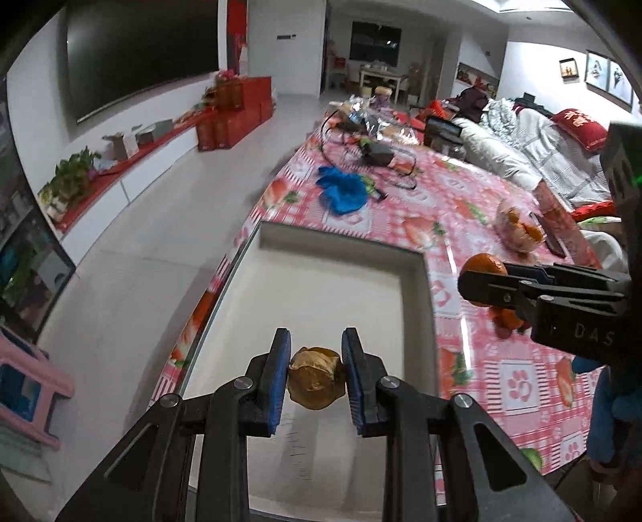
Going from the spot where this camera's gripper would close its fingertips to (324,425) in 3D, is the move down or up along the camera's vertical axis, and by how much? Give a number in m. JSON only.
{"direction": "down", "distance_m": 0.094}

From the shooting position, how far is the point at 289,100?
3343 mm

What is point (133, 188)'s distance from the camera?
1.218 m

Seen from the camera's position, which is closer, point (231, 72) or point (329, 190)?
point (329, 190)

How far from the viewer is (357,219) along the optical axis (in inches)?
14.77

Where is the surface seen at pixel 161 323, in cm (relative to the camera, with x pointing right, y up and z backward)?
(-59.5, -19.3, -81.4)

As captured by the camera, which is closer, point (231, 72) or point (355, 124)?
point (355, 124)

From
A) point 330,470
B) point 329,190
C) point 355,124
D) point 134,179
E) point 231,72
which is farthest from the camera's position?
point 231,72

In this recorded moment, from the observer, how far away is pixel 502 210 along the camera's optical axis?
38.4cm

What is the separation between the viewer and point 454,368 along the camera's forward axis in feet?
0.727

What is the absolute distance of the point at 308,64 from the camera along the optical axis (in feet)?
10.314

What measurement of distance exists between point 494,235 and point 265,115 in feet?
9.151

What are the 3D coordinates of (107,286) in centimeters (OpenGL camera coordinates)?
(-100.2, -5.9, -88.3)

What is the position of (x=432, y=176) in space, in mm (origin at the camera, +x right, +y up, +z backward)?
(286, 237, -516)

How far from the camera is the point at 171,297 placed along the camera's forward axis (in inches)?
35.13

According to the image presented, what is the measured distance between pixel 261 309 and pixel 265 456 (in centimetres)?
14.9

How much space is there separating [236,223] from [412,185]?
0.959m

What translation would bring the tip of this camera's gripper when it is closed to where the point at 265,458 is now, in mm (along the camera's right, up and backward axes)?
(-40, -117, -29)

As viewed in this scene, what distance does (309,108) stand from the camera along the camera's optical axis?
297.5cm

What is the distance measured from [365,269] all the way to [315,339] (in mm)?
113

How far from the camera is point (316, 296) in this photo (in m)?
0.271

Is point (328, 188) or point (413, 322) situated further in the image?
point (328, 188)

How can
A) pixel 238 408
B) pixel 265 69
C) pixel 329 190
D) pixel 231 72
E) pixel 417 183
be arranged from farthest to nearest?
pixel 265 69, pixel 231 72, pixel 417 183, pixel 329 190, pixel 238 408

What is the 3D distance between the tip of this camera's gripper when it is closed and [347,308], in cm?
13.8

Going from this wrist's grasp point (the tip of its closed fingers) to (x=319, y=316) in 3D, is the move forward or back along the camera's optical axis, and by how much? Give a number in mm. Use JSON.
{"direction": "forward", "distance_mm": 125}

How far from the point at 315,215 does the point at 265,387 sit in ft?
1.076

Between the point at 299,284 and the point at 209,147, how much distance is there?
214.8cm
